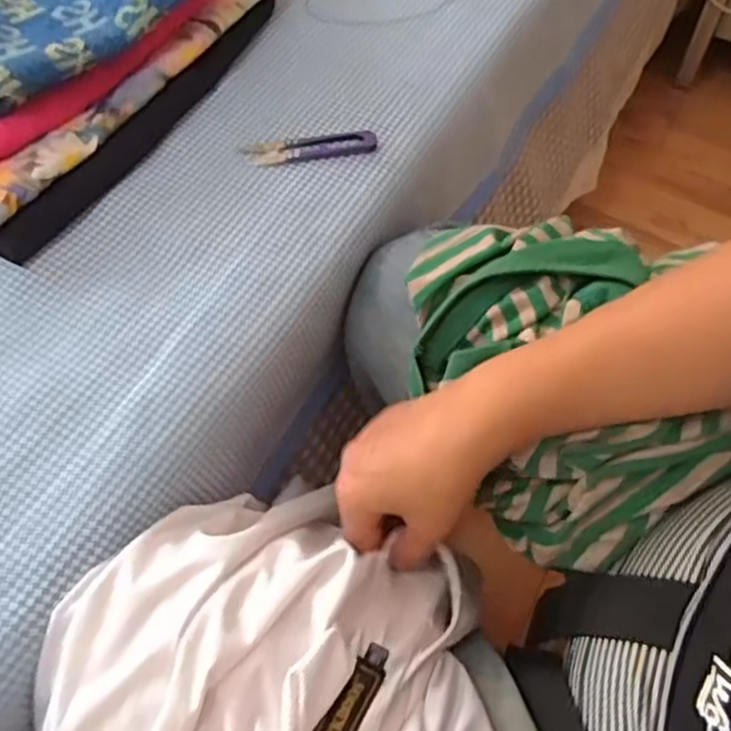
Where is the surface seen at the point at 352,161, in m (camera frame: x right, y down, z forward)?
(-0.009, -0.153, 0.519)

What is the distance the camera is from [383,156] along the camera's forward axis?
0.524 metres

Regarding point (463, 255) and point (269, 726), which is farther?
point (463, 255)

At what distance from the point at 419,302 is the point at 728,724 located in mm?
271

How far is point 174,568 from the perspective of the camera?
38.9 cm

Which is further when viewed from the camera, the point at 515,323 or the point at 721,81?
the point at 721,81

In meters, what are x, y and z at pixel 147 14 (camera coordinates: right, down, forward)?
(-0.155, -0.252, 0.496)

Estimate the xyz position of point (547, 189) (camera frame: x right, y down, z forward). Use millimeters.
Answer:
(214, -206, 800)

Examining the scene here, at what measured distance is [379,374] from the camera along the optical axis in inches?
20.70

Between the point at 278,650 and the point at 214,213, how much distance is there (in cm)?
30.1

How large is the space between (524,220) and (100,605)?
1.854 feet

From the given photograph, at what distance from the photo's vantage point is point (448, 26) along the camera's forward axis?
23.02 inches

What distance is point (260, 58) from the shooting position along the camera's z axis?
0.564 metres

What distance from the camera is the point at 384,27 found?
1.920 feet

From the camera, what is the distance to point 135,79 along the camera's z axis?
0.518 m

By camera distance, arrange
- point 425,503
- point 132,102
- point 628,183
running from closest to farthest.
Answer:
point 425,503, point 132,102, point 628,183

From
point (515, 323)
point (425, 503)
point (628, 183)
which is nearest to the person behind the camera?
point (425, 503)

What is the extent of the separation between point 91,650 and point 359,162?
345mm

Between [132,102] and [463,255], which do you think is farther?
[132,102]

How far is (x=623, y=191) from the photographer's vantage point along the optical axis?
1.113 m

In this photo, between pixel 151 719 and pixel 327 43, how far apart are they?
1.595ft

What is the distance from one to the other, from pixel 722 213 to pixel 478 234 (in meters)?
0.794

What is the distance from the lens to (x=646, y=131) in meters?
1.155
